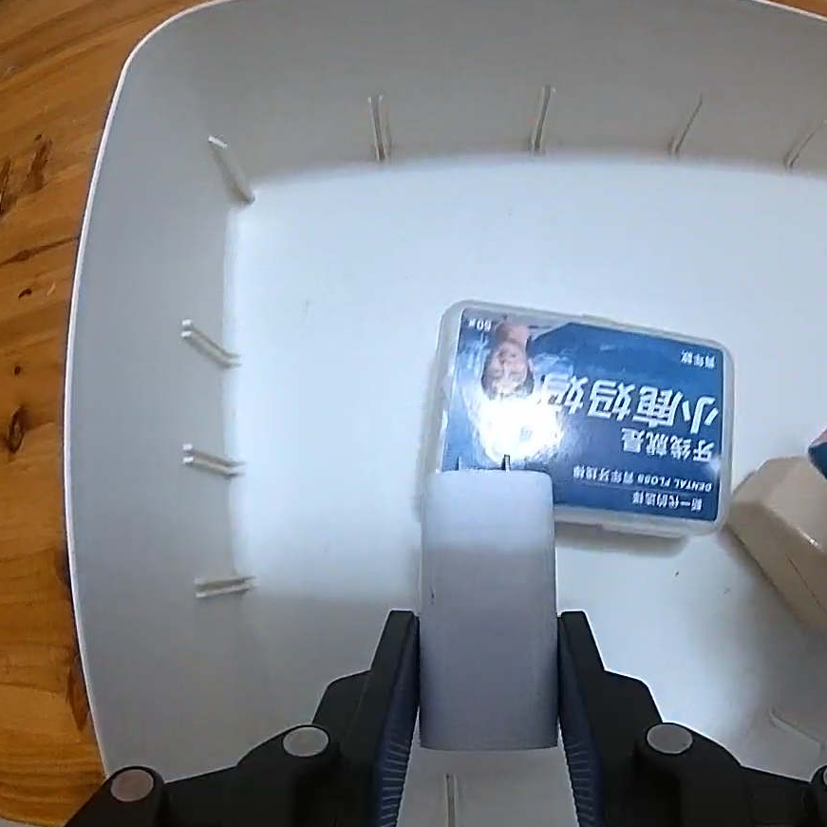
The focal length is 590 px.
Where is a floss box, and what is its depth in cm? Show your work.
Location: (581, 425)
Edge pixels: (566, 519), (599, 323)
Span in the image = √((599 - 566)² + (519 - 323)²) = 199 px
True span ≈ 5.5 cm
Distance from the camera = focal length × true span / span in the image = 590 × 5.5 / 199 = 16.3 cm
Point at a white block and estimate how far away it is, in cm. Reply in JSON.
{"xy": [486, 595], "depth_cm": 10.3}
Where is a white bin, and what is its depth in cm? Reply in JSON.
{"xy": [167, 130], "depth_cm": 12.9}
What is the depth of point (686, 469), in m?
0.155
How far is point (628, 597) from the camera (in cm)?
18.2
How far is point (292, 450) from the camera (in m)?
0.180
